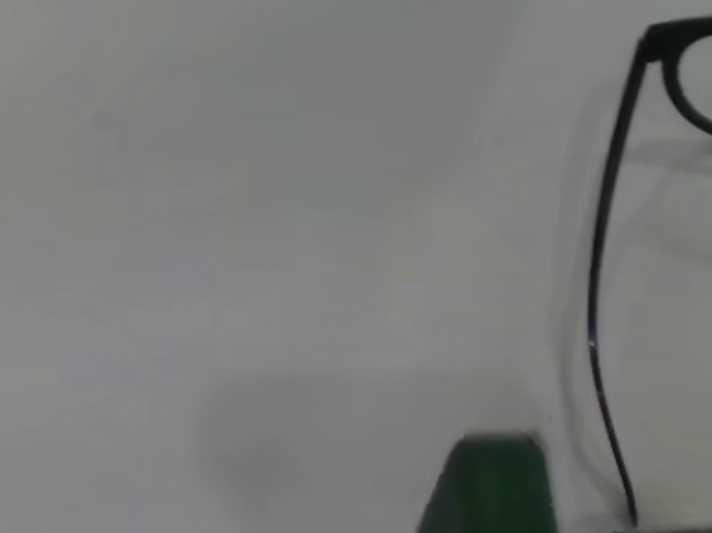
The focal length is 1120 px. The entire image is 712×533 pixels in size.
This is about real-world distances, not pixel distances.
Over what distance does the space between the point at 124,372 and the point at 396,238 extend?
4.11 inches

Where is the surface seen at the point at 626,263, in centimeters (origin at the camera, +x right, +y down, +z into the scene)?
(8.4, -0.1, 35.8)

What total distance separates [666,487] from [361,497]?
0.278 ft

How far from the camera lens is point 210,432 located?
35.9 centimetres

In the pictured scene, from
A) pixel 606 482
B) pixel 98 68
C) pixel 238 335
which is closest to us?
pixel 606 482

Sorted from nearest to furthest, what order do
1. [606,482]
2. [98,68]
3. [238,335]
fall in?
[606,482]
[238,335]
[98,68]

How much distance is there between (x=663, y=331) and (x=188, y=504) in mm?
152

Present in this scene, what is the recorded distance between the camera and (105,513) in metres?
0.352

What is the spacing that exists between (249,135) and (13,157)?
0.106 meters

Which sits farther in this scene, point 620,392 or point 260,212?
point 260,212

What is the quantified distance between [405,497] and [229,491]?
0.056 metres

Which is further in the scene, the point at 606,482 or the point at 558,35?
the point at 558,35

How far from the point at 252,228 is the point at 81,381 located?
0.081 meters

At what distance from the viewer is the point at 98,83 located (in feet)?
1.557

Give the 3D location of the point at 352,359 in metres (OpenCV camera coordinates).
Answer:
(-0.001, 0.030, 0.361)

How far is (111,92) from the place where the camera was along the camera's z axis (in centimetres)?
46.8

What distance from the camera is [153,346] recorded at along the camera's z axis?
1.263 feet

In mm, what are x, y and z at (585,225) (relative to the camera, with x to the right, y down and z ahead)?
(74, -14, 370)

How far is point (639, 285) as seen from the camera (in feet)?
1.155

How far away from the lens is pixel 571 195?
1.238 feet

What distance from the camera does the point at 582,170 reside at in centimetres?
38.3

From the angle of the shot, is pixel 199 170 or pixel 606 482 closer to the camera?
pixel 606 482

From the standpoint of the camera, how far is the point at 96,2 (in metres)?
0.507
